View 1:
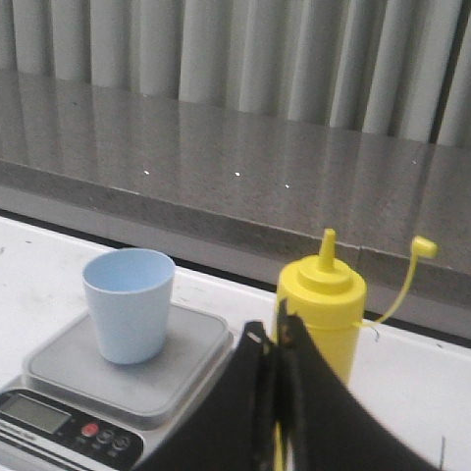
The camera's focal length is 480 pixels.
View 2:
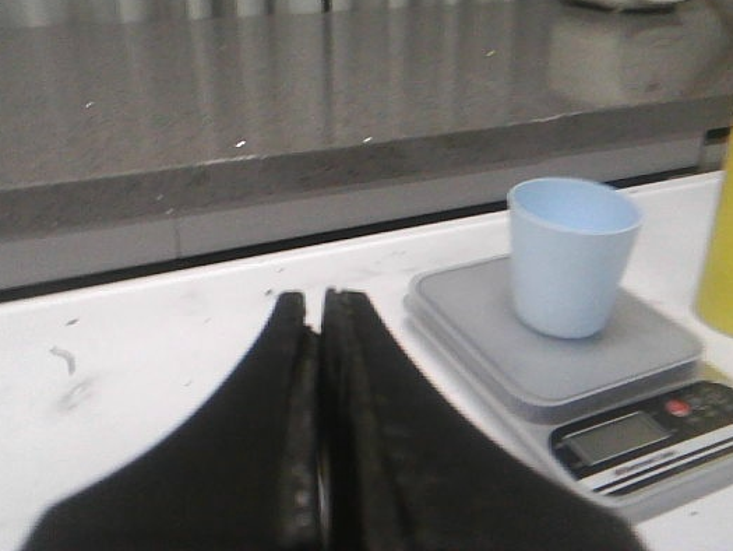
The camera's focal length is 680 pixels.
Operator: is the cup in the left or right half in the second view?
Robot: right
